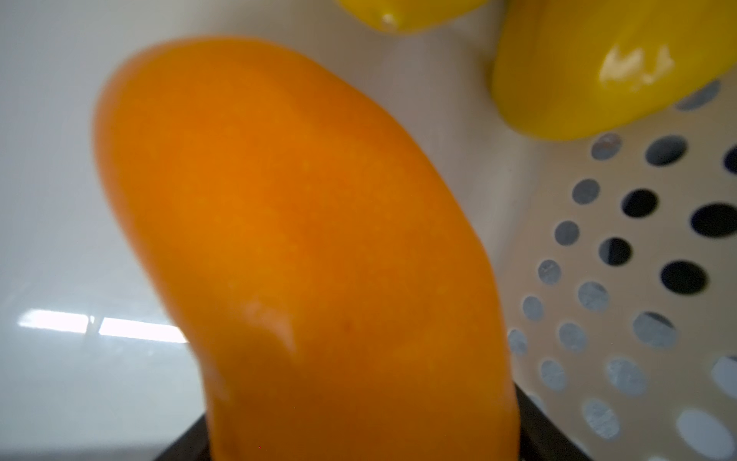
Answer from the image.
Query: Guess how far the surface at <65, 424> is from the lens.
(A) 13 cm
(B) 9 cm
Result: B
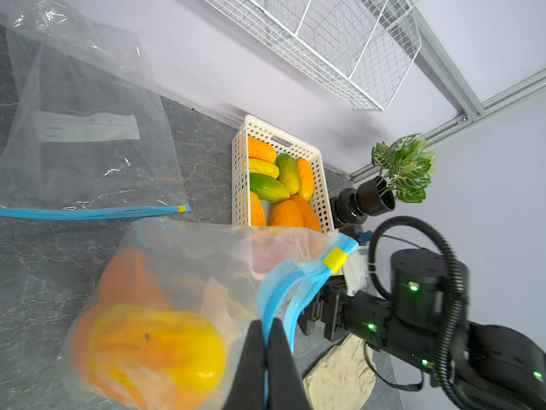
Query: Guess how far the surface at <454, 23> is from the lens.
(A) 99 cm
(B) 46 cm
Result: B
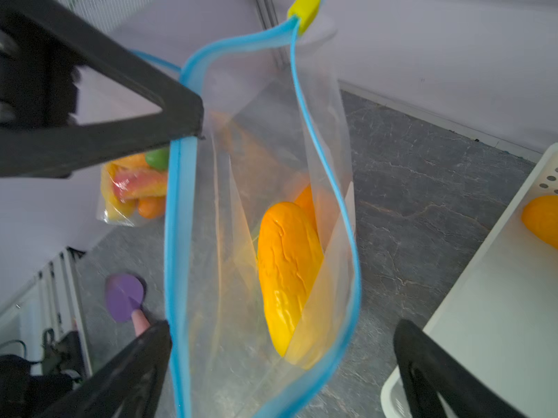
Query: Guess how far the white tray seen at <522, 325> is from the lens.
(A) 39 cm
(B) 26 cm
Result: B
